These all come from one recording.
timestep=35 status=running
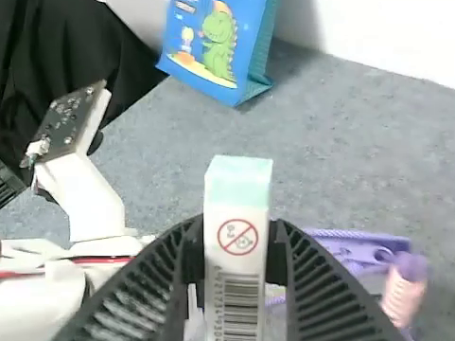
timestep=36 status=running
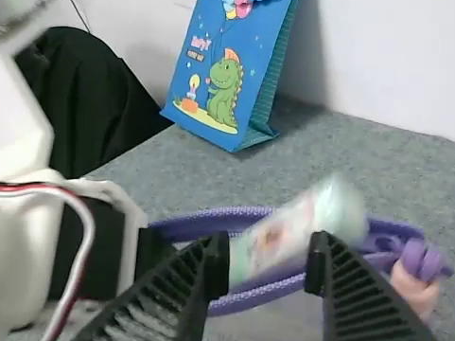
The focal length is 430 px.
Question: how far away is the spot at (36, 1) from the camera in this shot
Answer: ~140.6 cm

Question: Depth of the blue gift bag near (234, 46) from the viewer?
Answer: ~58.2 cm

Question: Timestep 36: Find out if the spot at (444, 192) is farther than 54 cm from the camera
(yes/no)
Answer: no

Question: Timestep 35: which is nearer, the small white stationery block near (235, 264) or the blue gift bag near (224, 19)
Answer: the small white stationery block

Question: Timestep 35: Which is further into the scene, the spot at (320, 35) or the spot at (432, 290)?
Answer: the spot at (320, 35)

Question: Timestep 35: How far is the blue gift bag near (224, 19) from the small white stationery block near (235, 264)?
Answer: ~55.2 cm

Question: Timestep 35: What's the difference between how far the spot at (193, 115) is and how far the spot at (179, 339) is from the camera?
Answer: ~57.2 cm

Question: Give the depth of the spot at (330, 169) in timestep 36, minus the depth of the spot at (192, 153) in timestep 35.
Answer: -11.2 cm

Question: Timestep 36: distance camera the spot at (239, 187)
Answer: ~51.6 cm

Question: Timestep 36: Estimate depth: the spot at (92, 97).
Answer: ~78.1 cm

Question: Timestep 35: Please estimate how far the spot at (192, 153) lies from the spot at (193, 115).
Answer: ~8.6 cm

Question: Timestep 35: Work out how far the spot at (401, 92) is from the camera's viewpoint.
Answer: ~54.8 cm

